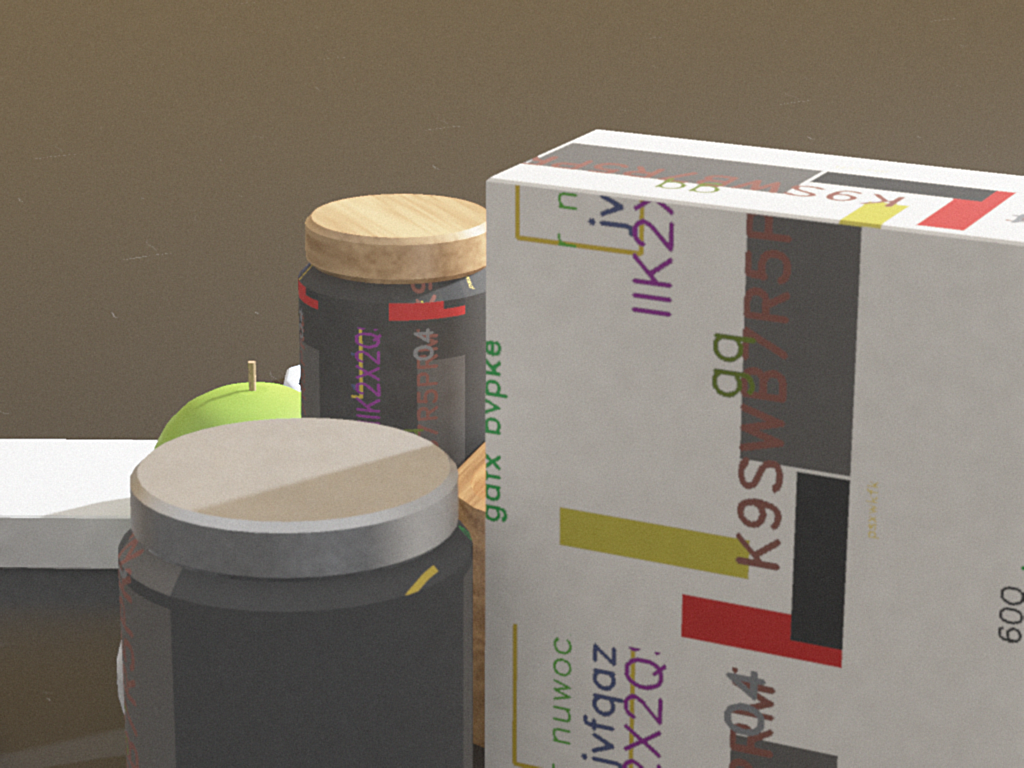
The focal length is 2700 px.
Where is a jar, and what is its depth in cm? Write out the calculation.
Pixel: (297, 601)
Opposite edges: (119, 593), (472, 593)
Span in pixels = 472 − 119 = 353 px
Actual span ≈ 8.5 cm
Distance = focal length × actual span / span in pixels = 2700 × 8.5 / 353 = 65.0 cm
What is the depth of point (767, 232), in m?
0.60
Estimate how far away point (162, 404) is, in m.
1.13
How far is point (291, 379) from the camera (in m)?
1.14
